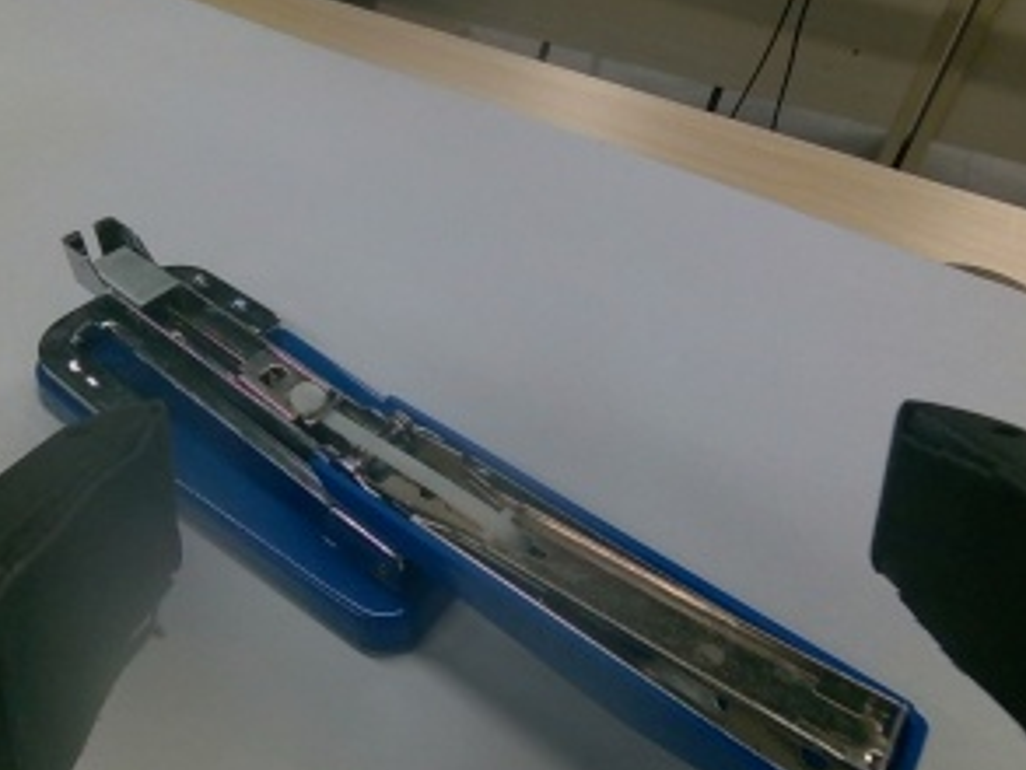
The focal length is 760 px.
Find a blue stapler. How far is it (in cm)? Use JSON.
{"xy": [379, 516], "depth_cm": 15.3}
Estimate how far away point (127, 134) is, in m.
0.315
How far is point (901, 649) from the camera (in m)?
0.162
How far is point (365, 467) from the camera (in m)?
0.154
